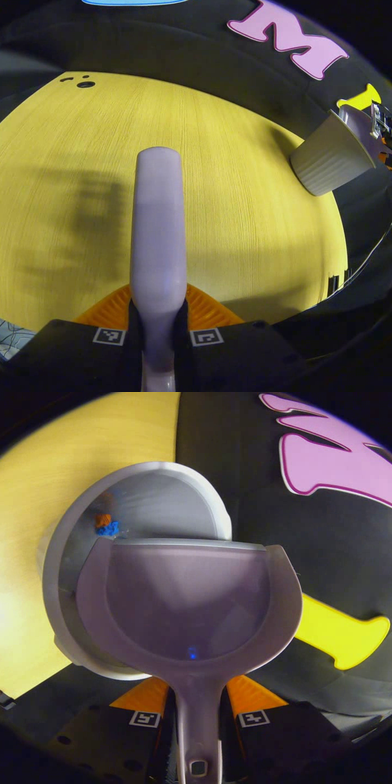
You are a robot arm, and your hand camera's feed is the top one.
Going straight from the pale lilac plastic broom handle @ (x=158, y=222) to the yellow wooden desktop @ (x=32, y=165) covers 23.7 centimetres.
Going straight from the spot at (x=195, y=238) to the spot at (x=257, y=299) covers 16.0 centimetres.
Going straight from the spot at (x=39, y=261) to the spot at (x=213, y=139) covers 38.3 centimetres.
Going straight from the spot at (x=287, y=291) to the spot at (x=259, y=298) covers 8.1 centimetres.
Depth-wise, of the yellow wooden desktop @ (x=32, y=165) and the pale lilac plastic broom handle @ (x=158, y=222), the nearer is the pale lilac plastic broom handle.
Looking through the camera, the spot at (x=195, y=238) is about 24.1 centimetres away.
